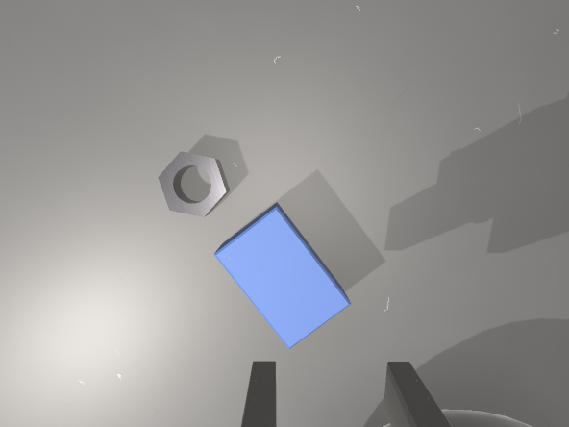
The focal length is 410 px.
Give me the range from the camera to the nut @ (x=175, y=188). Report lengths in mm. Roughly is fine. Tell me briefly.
About 221 millimeters from the camera.
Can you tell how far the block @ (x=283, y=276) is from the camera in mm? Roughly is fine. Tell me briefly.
The camera is 206 millimeters from the block @ (x=283, y=276).
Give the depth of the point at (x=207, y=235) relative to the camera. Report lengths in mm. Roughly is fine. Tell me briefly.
Roughly 237 millimeters from the viewpoint.
